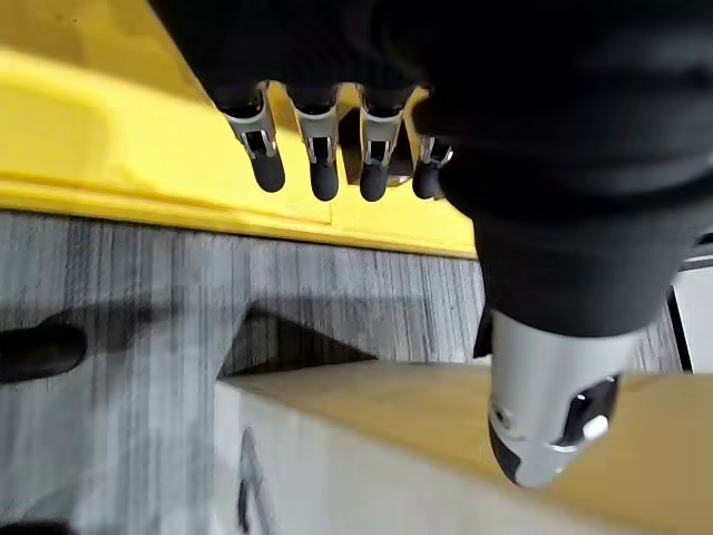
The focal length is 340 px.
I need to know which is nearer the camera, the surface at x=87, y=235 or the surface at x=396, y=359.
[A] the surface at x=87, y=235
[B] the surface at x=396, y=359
A
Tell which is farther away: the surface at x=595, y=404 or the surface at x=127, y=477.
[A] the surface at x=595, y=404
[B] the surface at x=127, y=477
B
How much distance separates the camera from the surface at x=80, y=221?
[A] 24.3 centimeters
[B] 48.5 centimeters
B
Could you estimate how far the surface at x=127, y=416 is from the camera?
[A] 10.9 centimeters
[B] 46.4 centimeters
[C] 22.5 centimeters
B
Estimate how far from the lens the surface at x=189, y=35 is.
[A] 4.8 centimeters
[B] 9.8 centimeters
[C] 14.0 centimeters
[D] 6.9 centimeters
D
